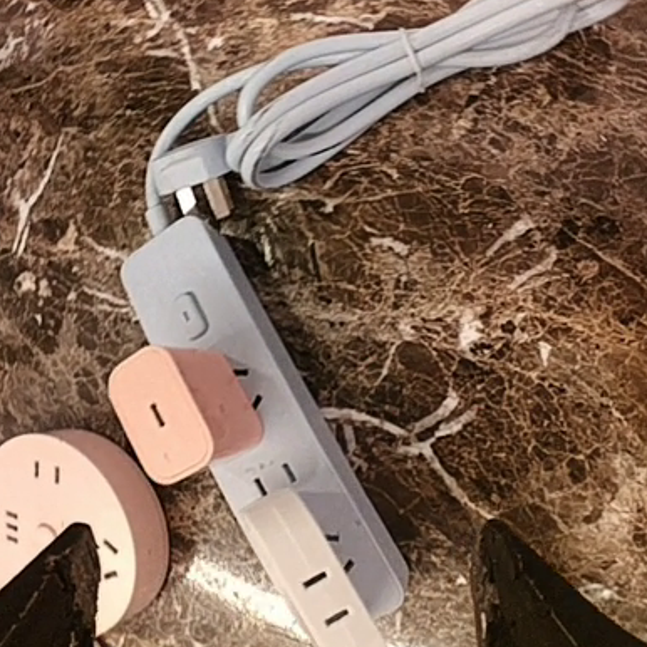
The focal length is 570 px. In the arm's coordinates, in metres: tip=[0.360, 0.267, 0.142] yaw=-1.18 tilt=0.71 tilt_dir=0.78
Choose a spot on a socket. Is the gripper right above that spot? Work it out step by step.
Socket: at (285, 535)
Where the gripper would land: (389, 457)
Error right in the image ≈ -0.016 m
Error up in the image ≈ -0.011 m
Image right, in the arm's axes = (cos(yaw), sin(yaw)) = (cos(-1.18), sin(-1.18)) = (0.381, -0.925)
Image up, in the arm's axes = (-sin(yaw), cos(yaw)) = (0.925, 0.381)
Move = error right × image right + error up × image up = -0.016 × (0.381, -0.925) + (-0.011) × (0.925, 0.381) = (-0.016, 0.011) m
New position = tip + move = (0.360, 0.267) + (-0.016, 0.011) = (0.344, 0.278) m
Length of the move = √((-0.016)² + 0.011²) = 0.019 m
Lined up (within 0.02 m)? 0.019 < 0.02, so yes
